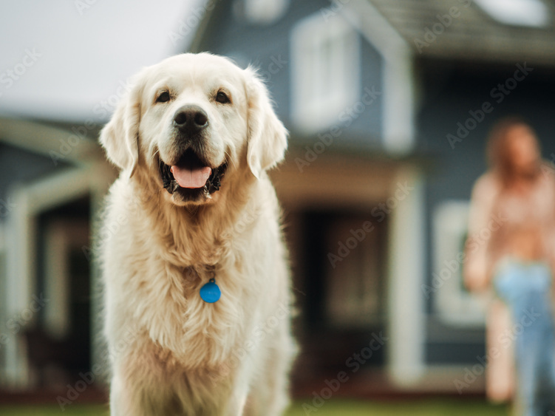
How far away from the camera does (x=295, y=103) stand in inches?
589

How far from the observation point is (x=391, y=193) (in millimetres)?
12608

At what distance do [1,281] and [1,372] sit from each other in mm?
1695

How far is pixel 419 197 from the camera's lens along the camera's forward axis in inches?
505

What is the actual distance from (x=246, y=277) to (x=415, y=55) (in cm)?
1053

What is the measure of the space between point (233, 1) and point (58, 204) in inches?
302

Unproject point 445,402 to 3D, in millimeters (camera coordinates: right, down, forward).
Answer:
(1967, 2268, 8342)

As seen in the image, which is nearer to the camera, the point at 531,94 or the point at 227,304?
the point at 227,304

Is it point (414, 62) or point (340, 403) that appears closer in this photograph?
point (340, 403)

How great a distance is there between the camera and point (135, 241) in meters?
2.84

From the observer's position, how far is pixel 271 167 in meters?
2.95

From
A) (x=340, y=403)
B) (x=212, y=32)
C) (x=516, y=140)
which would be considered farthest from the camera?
(x=212, y=32)

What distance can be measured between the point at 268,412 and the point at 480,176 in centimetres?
1080

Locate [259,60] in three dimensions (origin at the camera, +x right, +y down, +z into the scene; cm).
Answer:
(-40, -317, 1544)

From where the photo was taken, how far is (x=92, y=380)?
404 inches

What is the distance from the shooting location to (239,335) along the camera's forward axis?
2778 millimetres

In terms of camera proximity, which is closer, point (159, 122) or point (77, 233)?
point (159, 122)

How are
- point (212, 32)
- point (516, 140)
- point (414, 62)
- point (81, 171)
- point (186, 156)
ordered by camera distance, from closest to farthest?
1. point (186, 156)
2. point (516, 140)
3. point (81, 171)
4. point (414, 62)
5. point (212, 32)

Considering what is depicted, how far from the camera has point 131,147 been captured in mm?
2697

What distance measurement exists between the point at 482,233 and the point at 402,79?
8.57 m

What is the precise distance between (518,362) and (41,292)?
400 inches

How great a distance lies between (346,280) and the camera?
1508cm

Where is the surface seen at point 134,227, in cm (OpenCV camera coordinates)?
(-56, 8, 285)
